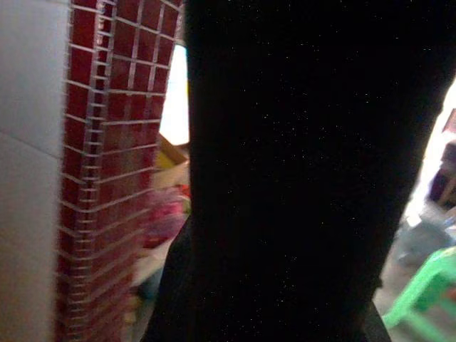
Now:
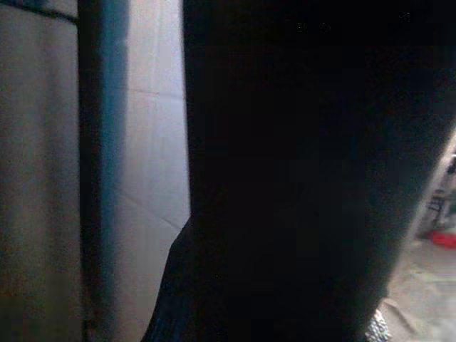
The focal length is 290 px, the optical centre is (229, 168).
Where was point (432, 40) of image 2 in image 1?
on the gripper
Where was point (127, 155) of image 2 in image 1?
out of view
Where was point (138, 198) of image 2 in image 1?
[0, 121]
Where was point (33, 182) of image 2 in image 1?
out of view
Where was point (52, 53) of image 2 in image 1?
out of view
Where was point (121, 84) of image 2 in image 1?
out of view
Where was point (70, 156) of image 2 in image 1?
out of view
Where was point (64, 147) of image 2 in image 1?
out of view
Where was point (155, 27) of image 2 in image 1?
out of view
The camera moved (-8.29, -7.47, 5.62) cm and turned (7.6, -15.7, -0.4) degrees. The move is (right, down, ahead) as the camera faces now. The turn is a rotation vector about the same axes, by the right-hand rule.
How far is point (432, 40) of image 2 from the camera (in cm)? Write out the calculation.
Match in image 1: it moves with the camera, so can't triangulate
Estimated depth ~ 5.1 cm
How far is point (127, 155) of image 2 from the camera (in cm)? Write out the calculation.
Match in image 1: out of view, so can't triangulate
Estimated depth ~ 62.1 cm
